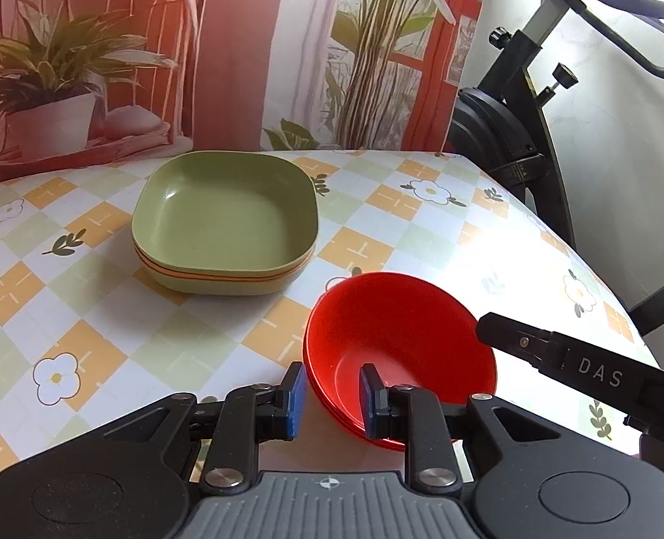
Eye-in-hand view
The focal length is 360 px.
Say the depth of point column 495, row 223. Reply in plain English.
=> That's 43.8 cm.
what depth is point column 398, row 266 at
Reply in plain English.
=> 33.7 cm, roughly.
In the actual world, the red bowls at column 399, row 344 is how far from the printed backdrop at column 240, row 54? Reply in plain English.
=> It comes to 46.2 cm.
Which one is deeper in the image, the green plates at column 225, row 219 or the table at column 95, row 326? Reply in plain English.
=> The green plates, by depth.
